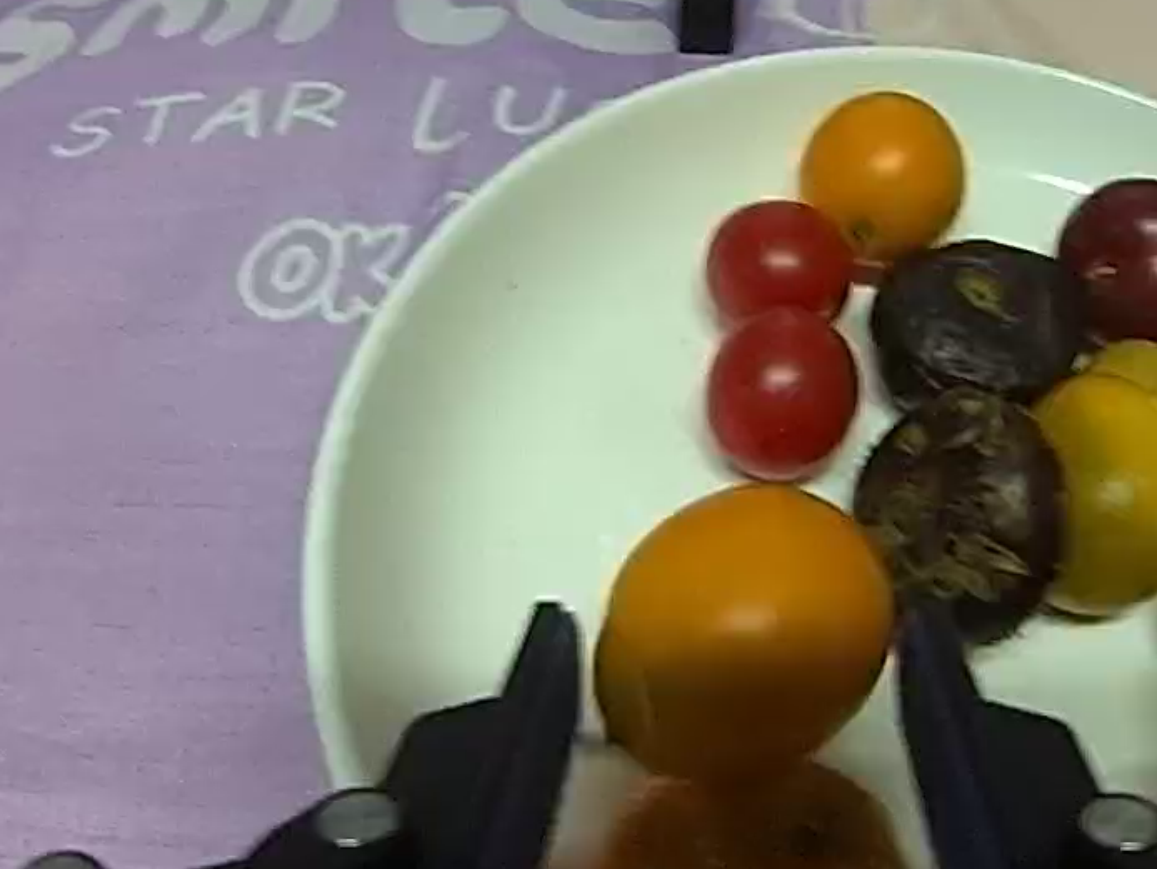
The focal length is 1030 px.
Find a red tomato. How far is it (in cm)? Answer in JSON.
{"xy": [784, 387], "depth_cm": 18.0}
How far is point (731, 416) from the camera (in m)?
0.182
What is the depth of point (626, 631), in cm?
11.3
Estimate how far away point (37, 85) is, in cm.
25.3
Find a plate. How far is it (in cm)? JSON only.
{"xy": [515, 426], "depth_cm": 18.8}
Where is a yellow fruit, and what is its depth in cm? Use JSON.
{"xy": [1127, 462], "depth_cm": 16.3}
